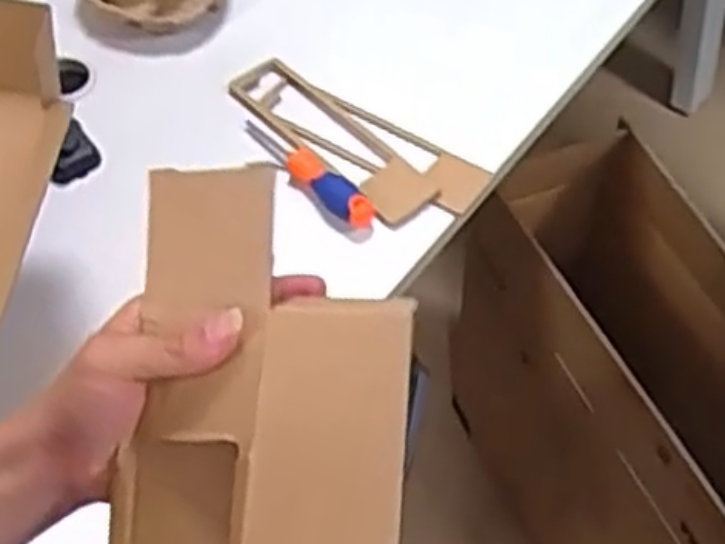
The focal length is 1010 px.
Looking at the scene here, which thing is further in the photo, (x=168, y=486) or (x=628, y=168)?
(x=628, y=168)

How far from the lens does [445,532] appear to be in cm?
153.9

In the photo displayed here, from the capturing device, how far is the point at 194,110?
103.5cm

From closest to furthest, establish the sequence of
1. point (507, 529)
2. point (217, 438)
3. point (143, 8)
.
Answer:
point (217, 438), point (143, 8), point (507, 529)

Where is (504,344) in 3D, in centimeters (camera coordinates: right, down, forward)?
(17.4, 8.9, 123.2)

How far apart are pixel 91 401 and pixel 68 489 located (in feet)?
0.15

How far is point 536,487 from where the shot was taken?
1284mm

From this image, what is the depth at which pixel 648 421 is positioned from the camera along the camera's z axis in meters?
1.01

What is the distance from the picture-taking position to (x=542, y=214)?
130.9cm

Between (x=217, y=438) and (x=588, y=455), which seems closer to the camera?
(x=217, y=438)

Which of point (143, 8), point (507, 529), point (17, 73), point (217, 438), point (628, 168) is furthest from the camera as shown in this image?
point (507, 529)

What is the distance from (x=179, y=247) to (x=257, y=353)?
65 millimetres

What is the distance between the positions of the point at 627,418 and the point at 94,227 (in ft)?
1.95

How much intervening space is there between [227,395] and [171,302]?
52 mm

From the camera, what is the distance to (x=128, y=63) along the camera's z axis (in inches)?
41.85

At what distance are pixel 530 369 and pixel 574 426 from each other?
0.09m

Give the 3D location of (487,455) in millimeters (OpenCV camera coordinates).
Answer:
(179, 262, 1435)

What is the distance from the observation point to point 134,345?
0.47 m

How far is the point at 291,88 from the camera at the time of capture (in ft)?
3.36

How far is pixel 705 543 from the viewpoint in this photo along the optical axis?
0.97 meters

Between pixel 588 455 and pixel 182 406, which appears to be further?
pixel 588 455

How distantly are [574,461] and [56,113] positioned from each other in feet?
2.25

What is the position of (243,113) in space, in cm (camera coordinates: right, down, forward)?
(-11.7, -15.7, 102.1)
